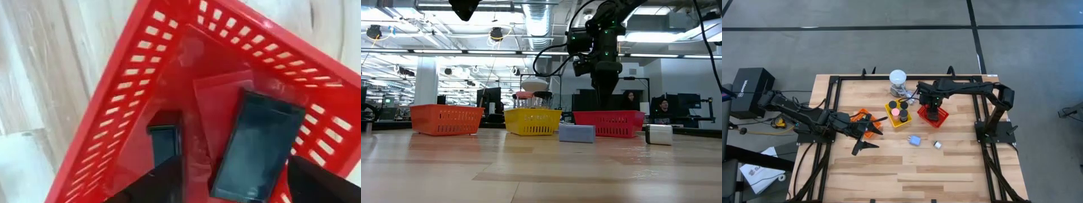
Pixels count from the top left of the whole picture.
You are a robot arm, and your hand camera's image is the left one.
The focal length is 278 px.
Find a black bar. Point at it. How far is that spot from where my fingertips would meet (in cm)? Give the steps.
Where the fingertips would meet: pixel (236, 167), depth ≈ 10.9 cm
Black bar: pixel (257, 149), depth ≈ 14.6 cm
Ahead = object depth − fingertip depth = 14.6 − 10.9 = 3.7 cm
Right of the fingertips ≈ 1.4 cm
Down from the fingertips ≈ -0.3 cm
Distance = √(ahead² + right² + down²) = √(3.7² + 1.4² + (-0.3)²) = 4.0 cm
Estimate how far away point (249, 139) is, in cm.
14.5
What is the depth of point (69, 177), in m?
0.129
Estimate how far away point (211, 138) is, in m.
0.161
